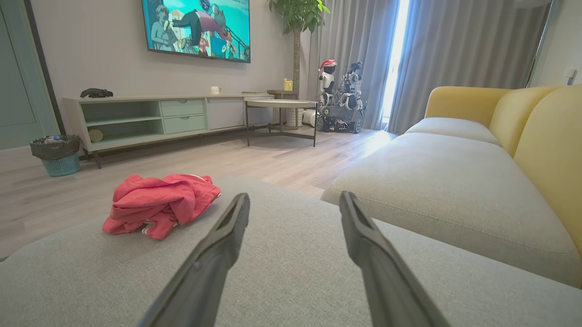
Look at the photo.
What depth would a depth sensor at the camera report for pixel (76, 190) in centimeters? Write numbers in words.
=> one hundred thirty-one centimetres
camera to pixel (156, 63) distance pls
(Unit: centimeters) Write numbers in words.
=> two hundred three centimetres
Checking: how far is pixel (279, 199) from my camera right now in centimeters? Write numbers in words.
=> forty-seven centimetres
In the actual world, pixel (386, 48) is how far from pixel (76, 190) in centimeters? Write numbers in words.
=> three hundred eighty centimetres
